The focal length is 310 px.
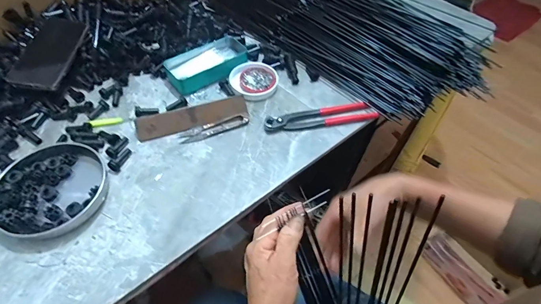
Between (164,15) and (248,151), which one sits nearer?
(248,151)

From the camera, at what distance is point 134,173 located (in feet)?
1.517

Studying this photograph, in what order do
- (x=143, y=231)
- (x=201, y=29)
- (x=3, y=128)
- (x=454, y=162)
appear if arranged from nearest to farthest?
(x=143, y=231)
(x=3, y=128)
(x=201, y=29)
(x=454, y=162)

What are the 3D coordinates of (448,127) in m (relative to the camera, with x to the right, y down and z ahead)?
(0.976, -0.135, 1.690)

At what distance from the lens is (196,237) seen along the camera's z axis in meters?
0.405

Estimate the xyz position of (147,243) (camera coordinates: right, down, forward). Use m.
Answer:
(-0.158, 0.117, 0.396)

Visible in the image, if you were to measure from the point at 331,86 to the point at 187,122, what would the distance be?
282 millimetres

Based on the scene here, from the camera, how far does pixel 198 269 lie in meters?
1.074

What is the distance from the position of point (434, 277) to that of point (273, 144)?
1.122 metres

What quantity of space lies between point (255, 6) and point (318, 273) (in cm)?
59.1

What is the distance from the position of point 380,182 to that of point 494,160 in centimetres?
160.5

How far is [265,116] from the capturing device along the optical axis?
0.544 metres

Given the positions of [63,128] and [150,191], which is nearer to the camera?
[150,191]

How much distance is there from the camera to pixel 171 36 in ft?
2.182

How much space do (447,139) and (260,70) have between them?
1404 millimetres

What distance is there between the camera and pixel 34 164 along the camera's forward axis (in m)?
0.446

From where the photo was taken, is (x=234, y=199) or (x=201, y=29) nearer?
(x=234, y=199)

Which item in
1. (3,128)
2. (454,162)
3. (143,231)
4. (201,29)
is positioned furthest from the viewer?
(454,162)

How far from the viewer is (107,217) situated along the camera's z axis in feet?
1.365

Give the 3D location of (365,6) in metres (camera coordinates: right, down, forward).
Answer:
(0.192, -0.294, 0.623)

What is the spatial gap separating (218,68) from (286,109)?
0.502 feet

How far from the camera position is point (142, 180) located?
17.90 inches

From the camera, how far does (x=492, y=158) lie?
1629 millimetres
